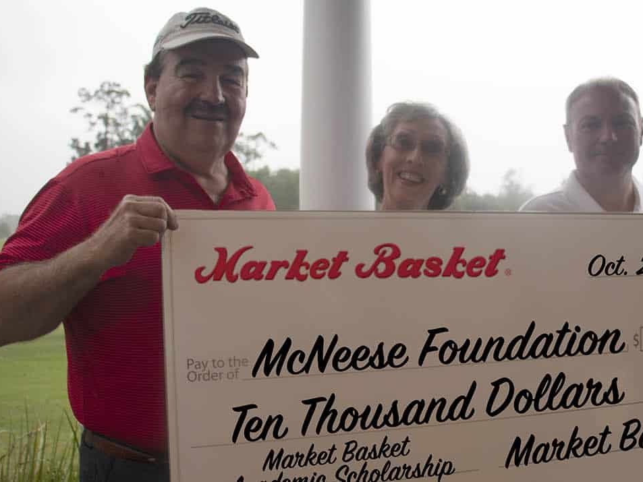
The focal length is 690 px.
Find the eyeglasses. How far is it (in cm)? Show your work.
Pixel: (411, 145)
Edges: (386, 139), (447, 152)
Apparent span = sqrt((447 - 386)^2 + (152 - 139)^2) = 62 px
True span: about 13.3 cm
Depth = focal length * true span / apparent span = 690 * 13.3 / 62 = 148.0 cm
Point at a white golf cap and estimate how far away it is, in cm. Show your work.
Pixel: (199, 31)
Edges: (158, 34), (239, 31)
Apparent span = sqrt((239 - 158)^2 + (34 - 31)^2) = 81 px
True span: about 14.4 cm
Depth = focal length * true span / apparent span = 690 * 14.4 / 81 = 122.7 cm
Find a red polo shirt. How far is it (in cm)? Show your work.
Pixel: (123, 290)
Edges: (108, 435), (150, 125)
Apparent span = sqrt((150 - 108)^2 + (435 - 125)^2) = 313 px
True span: about 55.6 cm
Depth = focal length * true span / apparent span = 690 * 55.6 / 313 = 122.6 cm
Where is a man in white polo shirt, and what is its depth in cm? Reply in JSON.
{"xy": [614, 160], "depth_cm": 157.2}
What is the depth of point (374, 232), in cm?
115.1
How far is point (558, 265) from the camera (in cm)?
125.2
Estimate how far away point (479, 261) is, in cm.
120.7
